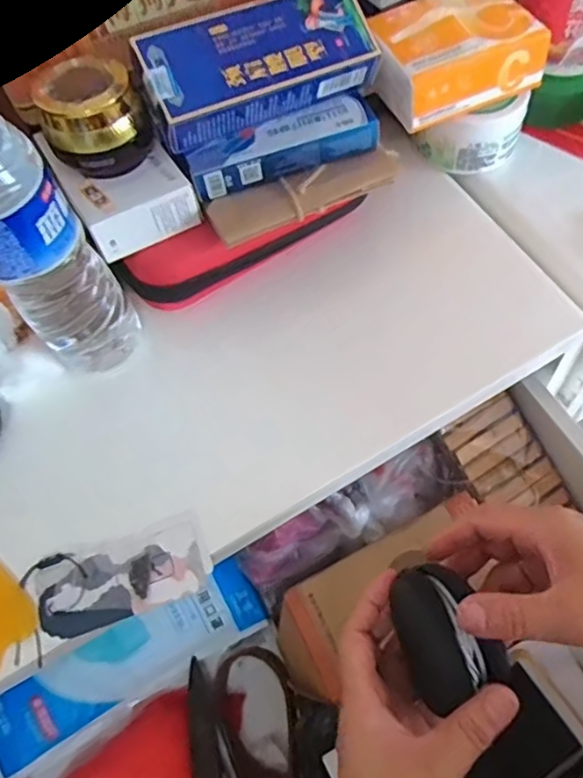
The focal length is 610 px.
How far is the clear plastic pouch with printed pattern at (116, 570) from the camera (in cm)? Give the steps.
Edge pixels: (37, 606), (201, 542)
True size ≈ 11.0 cm
Apparent size = √((201 - 37)² + (606 - 542)²) = 176 px
Distance from the camera = focal length · true size / apparent size = 610 · 11.0 / 176 = 38.1 cm
